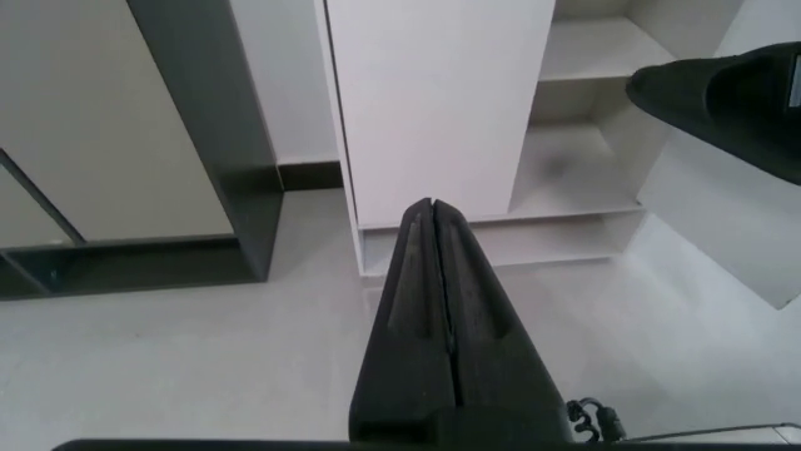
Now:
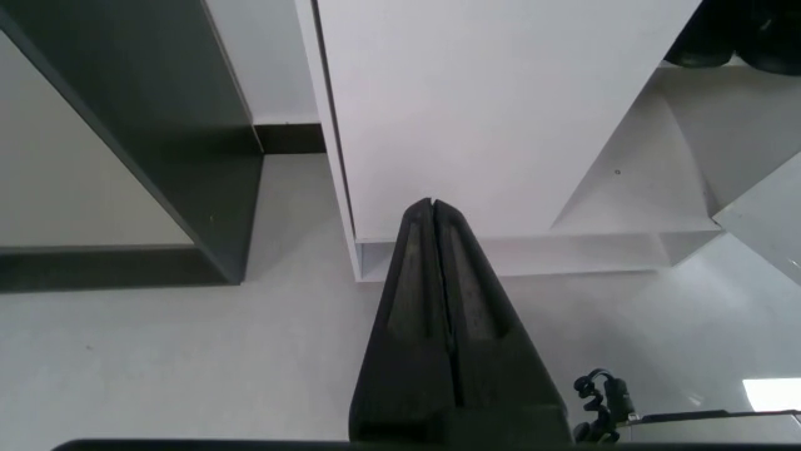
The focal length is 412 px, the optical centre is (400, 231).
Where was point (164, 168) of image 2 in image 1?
[220, 167]
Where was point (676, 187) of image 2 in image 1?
[606, 181]
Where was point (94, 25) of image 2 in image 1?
[190, 65]
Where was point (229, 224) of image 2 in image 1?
[258, 230]
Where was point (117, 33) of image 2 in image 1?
[201, 73]
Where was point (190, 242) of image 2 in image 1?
[231, 232]
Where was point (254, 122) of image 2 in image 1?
[278, 162]
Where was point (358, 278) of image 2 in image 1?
[361, 272]
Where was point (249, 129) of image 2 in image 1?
[274, 168]
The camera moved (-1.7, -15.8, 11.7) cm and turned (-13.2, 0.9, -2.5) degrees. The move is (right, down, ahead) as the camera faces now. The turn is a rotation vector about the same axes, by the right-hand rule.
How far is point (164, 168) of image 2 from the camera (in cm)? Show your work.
Same point in image 1: (220, 167)
Lens distortion: small
Without the rotation = (220, 167) rotated by (13.2, -0.9, 2.5) degrees = (205, 55)
Disparity in y = 55 - 168 = -113 px
Pixels from centre = 55 - 231 = -176 px
Depth = (focal length * move down - pixels from centre * move ahead) / disparity = (412 * (-15.8) - (-176) * 11.7) / (-113) = (-6509.6 - (-2059.2)) / (-113) = -4450.4 / (-113) = 39.4 cm
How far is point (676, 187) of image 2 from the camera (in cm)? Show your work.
Same point in image 1: (606, 181)
Lens distortion: small
Without the rotation = (606, 181) rotated by (13.2, -0.9, 2.5) degrees = (613, 91)
Disparity in y = 91 - 187 = -96 px
Pixels from centre = 91 - 231 = -140 px
Depth = (focal length * move down - pixels from centre * move ahead) / disparity = (412 * (-15.8) - (-140) * 11.7) / (-96) = (-6509.6 - (-1638)) / (-96) = -4871.6 / (-96) = 50.7 cm
